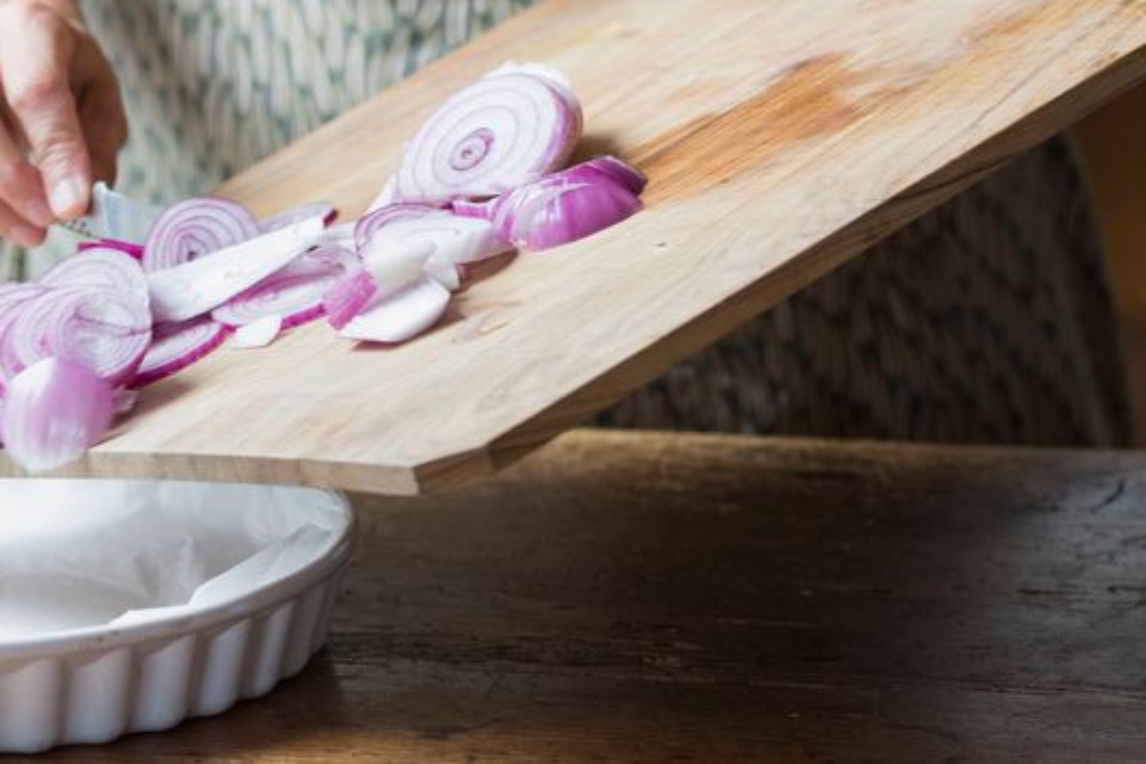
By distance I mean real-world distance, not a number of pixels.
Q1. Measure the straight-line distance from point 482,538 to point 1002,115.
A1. ~0.2 metres

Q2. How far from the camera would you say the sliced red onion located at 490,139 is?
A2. ~1.2 metres

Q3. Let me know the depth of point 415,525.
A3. ~1.3 metres

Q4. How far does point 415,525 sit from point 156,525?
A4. ~0.1 metres

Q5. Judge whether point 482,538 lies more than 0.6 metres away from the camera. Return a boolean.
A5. true

